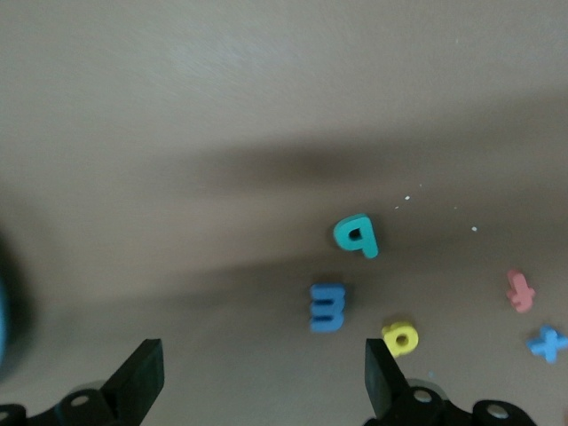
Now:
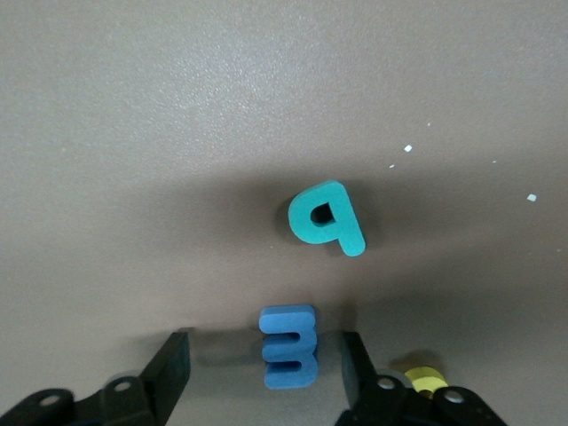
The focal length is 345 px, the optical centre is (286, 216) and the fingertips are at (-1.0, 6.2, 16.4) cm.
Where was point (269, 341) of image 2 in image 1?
[315, 303]
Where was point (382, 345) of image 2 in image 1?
[381, 307]
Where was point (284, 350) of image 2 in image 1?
[323, 309]
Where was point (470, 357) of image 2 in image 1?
[431, 315]
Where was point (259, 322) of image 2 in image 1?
[310, 292]
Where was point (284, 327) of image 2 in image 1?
[325, 297]
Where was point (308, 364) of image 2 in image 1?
[337, 318]
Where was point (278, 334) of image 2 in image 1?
[321, 300]
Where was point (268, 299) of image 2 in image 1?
[316, 279]
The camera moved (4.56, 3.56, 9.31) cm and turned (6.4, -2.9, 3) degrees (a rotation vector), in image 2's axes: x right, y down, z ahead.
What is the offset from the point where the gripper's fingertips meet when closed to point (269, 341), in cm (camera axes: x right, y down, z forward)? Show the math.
In image 1: (315, 303)
Lens distortion: small
With the camera's turn undone = (315, 303) rotated by (-6.4, 2.9, -3) degrees = (340, 344)
Parallax in x = 340 − 269 = 71 px
Pixels from centre = 340 − 286 = 54 px
Depth = (focal length × move right − pixels from centre × move ahead) ÷ parallax = (345 × 4.56 − 54 × 9.31) ÷ 71 = (1573.2 − 502.74) ÷ 71 = 1070.46 ÷ 71 = 15.1 cm
Right of the camera = (x − centre x) × depth ÷ focal length = (269 − 286) × 15.1 ÷ 345 = -0.7 cm
Down from the camera = (y − centre y) × depth ÷ focal length = (341 − 216) × 15.1 ÷ 345 = 5.5 cm
Offset = (right, down, depth) − fingertips = (-0.7, 5.5, 15.1) − (-1.0, 6.2, 16.4) = (0.3, -0.7, -1.3) cm
Between the fingers? yes
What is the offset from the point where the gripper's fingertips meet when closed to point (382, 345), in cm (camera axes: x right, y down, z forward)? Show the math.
In image 1: (381, 307)
Lens distortion: small
With the camera's turn undone = (381, 307) rotated by (-6.4, 2.9, -3) degrees = (410, 346)
Parallax in x = 410 − 382 = 28 px
Pixels from centre = 410 − 286 = 124 px
Depth = (focal length × move right − pixels from centre × move ahead) ÷ parallax = (345 × 4.56 − 124 × 9.31) ÷ 28 = (1573.2 − 1154.44) ÷ 28 = 418.76 ÷ 28 = 15.0 cm
Right of the camera = (x − centre x) × depth ÷ focal length = (382 − 286) × 15.0 ÷ 345 = 4.2 cm
Down from the camera = (y − centre y) × depth ÷ focal length = (345 − 216) × 15.0 ÷ 345 = 5.6 cm
Offset = (right, down, depth) − fingertips = (4.2, 5.6, 15.0) − (-1.0, 6.2, 16.4) = (5.2, -0.6, -1.4) cm
Between the fingers? no
